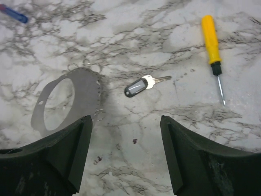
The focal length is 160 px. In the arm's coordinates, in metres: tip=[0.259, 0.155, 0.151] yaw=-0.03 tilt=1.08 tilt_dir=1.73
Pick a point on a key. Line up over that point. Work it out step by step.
Key: at (140, 86)
Where the gripper would land: (155, 123)
Gap right in the image ≈ -0.022 m
Gap up in the image ≈ 0.067 m
Image right, in the arm's axes = (cos(yaw), sin(yaw)) = (cos(-0.03), sin(-0.03)) = (1.000, -0.030)
Image up, in the arm's axes = (-sin(yaw), cos(yaw)) = (0.030, 1.000)
Move = gap right × image right + gap up × image up = -0.022 × (1.000, -0.030) + 0.067 × (0.030, 1.000) = (-0.020, 0.068) m
Target = tip + move = (0.259, 0.155) + (-0.020, 0.068) = (0.239, 0.223) m
Distance to move = √((-0.020)² + 0.068²) = 0.071 m
Lined up already (within 0.02 m)? 0.071 ≥ 0.02, so no
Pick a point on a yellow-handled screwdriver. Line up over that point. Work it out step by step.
Yellow-handled screwdriver: at (211, 39)
Where the gripper would land: (155, 123)
Gap right in the image ≈ 0.096 m
Gap up in the image ≈ 0.127 m
Image right, in the arm's axes = (cos(yaw), sin(yaw)) = (cos(-0.03), sin(-0.03)) = (1.000, -0.030)
Image up, in the arm's axes = (-sin(yaw), cos(yaw)) = (0.030, 1.000)
Move = gap right × image right + gap up × image up = 0.096 × (1.000, -0.030) + 0.127 × (0.030, 1.000) = (0.100, 0.124) m
Target = tip + move = (0.259, 0.155) + (0.100, 0.124) = (0.359, 0.279) m
Distance to move = √(0.100² + 0.124²) = 0.159 m
Lined up already (within 0.02 m)? 0.159 ≥ 0.02, so no
